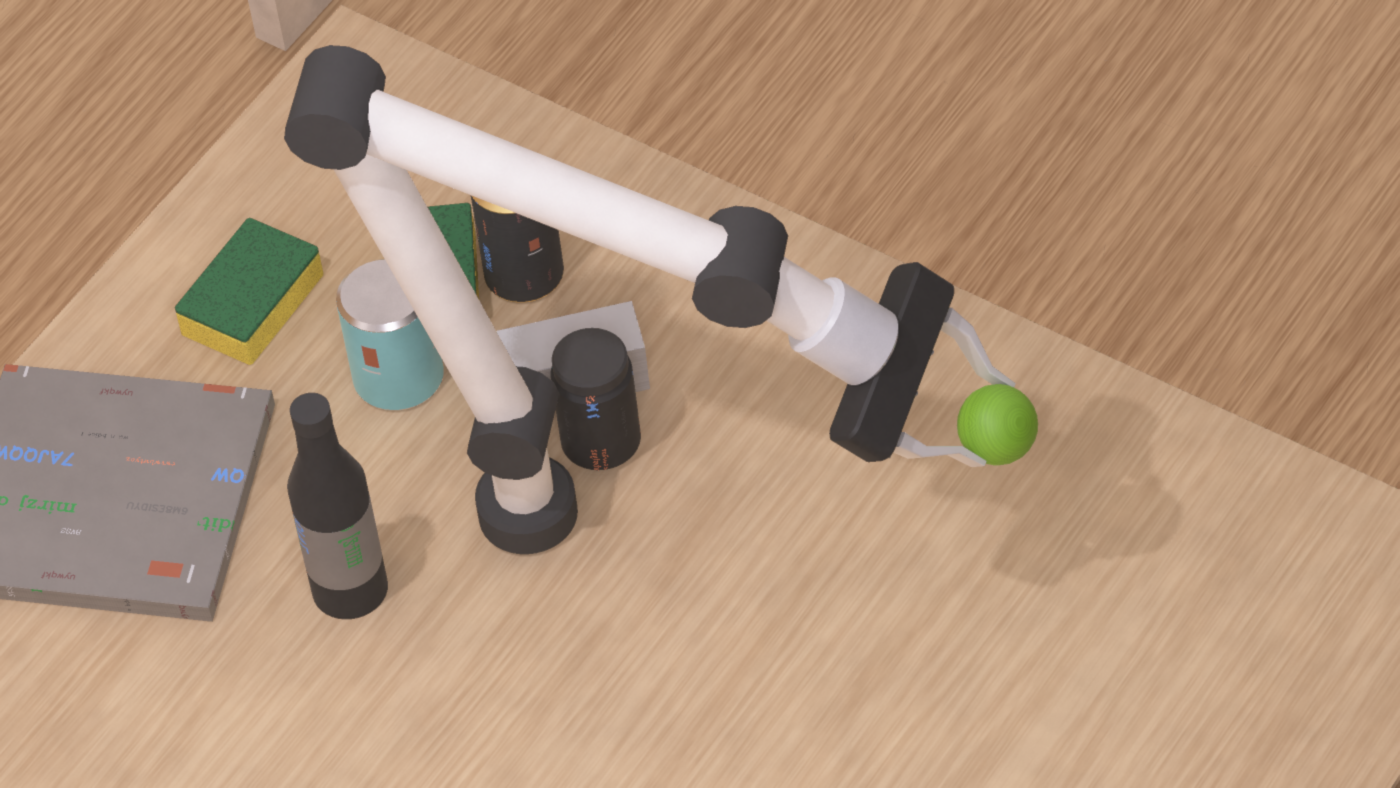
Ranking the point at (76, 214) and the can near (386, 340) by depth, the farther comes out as the point at (76, 214).
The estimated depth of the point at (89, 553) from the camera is three hundred forty-seven centimetres.
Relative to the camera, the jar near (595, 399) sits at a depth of three hundred forty-four centimetres.
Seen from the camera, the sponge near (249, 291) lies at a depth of three hundred sixty centimetres.
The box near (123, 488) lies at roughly three hundred fifty-one centimetres from the camera.
